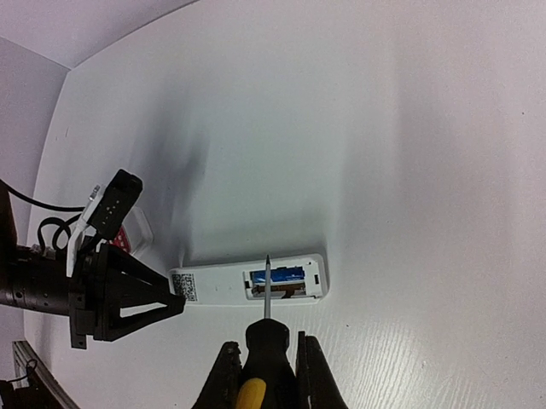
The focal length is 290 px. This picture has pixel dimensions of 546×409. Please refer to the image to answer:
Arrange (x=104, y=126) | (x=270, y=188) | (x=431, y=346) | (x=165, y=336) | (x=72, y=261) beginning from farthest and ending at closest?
(x=104, y=126)
(x=165, y=336)
(x=270, y=188)
(x=72, y=261)
(x=431, y=346)

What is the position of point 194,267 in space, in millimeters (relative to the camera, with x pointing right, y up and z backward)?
(-66, -57, -256)

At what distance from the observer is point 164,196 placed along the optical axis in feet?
1.038

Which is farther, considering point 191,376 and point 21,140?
point 21,140

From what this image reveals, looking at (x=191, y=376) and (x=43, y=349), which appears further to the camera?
(x=43, y=349)

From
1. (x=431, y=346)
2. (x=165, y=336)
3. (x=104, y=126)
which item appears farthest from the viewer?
(x=104, y=126)

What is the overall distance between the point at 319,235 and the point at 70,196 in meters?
0.448

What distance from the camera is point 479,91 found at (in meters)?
0.180

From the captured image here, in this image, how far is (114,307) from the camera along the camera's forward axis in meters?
0.211

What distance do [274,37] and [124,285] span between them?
0.933ft

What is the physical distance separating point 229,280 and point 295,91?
0.180 metres

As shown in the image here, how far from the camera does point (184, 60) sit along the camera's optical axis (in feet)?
1.137

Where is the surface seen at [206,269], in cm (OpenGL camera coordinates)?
(-5.2, -5.6, -24.9)

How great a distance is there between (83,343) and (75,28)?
60.6 cm

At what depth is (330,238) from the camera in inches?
8.76

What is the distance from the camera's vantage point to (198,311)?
27.0 centimetres

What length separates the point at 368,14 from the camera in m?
0.235

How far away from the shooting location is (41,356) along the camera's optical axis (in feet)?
1.515

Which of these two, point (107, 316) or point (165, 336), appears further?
point (165, 336)

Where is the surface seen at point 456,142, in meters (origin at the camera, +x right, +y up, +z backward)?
(0.143, 0.047, -0.186)

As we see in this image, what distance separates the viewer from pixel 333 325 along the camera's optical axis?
0.209 m

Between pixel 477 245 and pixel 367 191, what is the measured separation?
94 mm

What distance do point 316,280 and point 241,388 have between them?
0.144 meters
